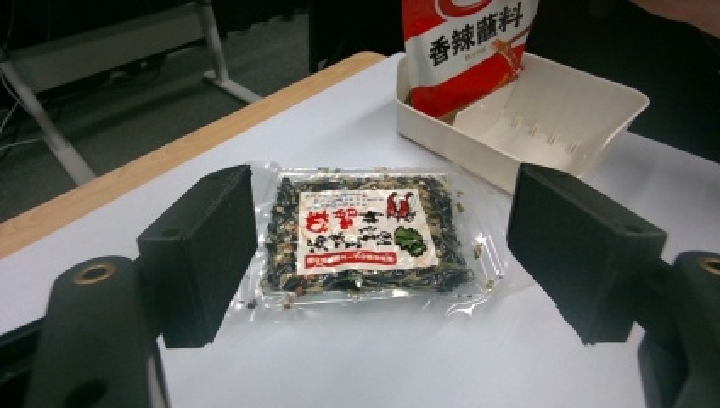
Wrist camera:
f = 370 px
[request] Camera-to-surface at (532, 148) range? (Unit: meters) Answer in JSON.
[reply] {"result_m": 0.449}
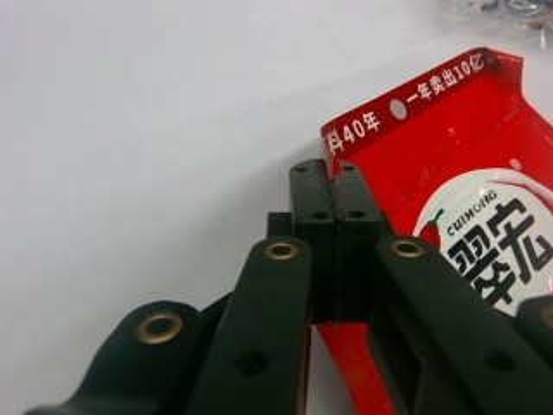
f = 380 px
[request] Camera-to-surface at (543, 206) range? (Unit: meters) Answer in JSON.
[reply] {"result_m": 0.148}
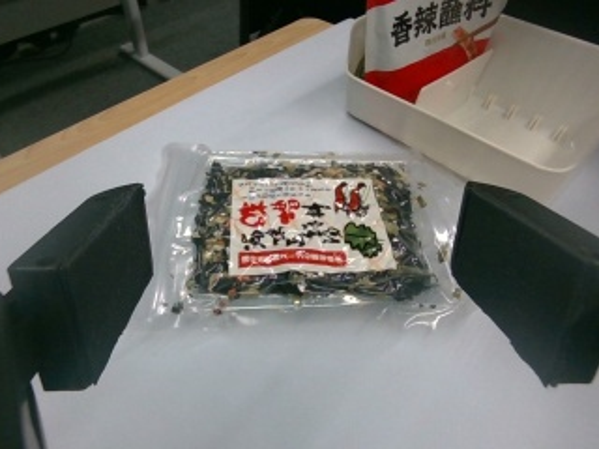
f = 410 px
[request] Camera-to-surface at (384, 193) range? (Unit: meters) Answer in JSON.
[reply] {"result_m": 0.346}
